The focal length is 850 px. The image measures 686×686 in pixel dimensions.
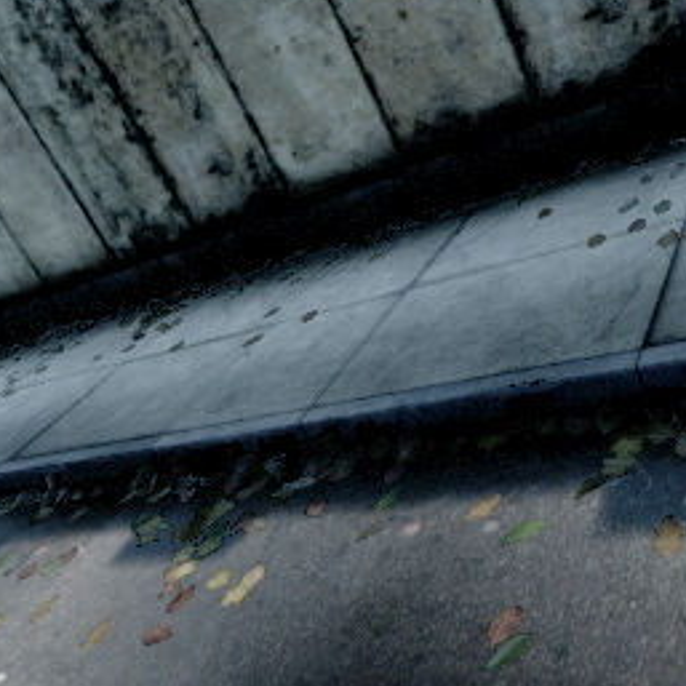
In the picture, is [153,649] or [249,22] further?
[249,22]

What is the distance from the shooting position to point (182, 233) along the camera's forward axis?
27.8ft

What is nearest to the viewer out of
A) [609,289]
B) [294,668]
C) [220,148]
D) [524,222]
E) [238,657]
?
[294,668]

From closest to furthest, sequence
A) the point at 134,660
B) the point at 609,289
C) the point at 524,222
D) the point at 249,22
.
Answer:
the point at 134,660 → the point at 609,289 → the point at 524,222 → the point at 249,22

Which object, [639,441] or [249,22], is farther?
[249,22]

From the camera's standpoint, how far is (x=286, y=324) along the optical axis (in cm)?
623

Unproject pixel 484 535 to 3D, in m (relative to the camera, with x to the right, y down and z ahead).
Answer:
(0.56, 0.74, 3.30)

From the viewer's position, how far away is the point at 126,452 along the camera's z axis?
5465mm

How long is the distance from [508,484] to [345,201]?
4.26 meters

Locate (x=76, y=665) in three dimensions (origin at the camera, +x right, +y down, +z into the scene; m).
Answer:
(-1.16, 1.42, 3.93)

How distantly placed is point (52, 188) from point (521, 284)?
589cm

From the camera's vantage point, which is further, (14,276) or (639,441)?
(14,276)

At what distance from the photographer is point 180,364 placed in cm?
661

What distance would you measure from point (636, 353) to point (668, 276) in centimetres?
69

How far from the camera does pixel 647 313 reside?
379 cm

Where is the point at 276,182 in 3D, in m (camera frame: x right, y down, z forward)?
(-0.56, -1.43, 7.61)

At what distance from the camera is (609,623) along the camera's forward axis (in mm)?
2610

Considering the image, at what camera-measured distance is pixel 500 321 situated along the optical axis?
4485 mm

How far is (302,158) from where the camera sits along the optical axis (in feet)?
24.1

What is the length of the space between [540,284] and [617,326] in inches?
35.7

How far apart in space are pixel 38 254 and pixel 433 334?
626cm

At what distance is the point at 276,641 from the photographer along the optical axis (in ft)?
11.0

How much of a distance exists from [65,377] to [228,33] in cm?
337
